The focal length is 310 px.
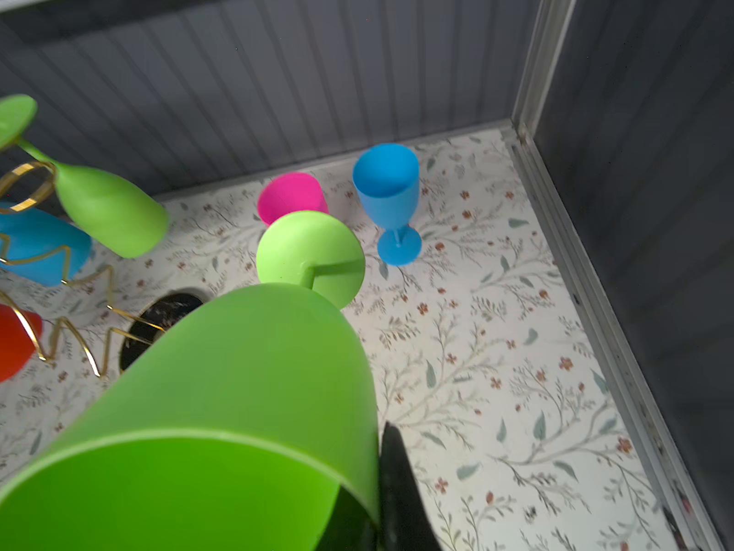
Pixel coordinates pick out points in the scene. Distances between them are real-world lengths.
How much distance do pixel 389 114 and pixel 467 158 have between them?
0.17 metres

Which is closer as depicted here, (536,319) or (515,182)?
(536,319)

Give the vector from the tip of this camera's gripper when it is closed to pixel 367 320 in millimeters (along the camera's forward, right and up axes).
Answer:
(381, -2, -15)

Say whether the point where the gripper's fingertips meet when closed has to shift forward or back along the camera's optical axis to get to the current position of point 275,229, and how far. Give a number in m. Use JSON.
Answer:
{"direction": "forward", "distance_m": 0.061}

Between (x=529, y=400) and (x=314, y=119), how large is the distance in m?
0.57

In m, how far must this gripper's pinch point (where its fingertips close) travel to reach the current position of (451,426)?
0.34

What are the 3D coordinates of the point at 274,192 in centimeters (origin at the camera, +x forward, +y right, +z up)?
(41.0, -12.2, 10.3)

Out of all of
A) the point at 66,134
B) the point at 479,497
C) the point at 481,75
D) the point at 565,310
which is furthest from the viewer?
the point at 66,134

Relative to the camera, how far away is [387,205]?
0.37 meters

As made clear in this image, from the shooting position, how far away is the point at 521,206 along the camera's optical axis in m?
0.50

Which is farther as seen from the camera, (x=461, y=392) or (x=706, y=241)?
(x=461, y=392)

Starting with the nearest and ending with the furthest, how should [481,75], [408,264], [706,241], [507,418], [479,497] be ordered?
[706,241]
[479,497]
[507,418]
[408,264]
[481,75]

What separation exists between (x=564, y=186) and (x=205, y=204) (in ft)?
2.29

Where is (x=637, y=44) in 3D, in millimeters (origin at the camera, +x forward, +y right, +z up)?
(327, 304, 242)

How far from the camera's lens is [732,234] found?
0.859ft

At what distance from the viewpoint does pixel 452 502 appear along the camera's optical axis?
359 millimetres

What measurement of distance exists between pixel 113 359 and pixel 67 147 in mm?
398

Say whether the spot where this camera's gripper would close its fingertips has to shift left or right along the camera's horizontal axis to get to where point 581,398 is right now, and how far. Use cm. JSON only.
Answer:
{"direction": "right", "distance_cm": 26.2}

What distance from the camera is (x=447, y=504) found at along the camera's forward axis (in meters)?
0.36

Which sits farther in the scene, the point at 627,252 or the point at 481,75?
the point at 481,75

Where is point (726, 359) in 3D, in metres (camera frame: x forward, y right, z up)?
(0.287, 0.350, -0.076)

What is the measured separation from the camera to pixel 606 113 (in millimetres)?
393

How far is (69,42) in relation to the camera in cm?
46.2

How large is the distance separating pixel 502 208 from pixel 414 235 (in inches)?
6.09

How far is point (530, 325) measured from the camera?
42.2 cm

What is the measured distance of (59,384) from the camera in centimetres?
53.7

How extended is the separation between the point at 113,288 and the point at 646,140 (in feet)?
2.81
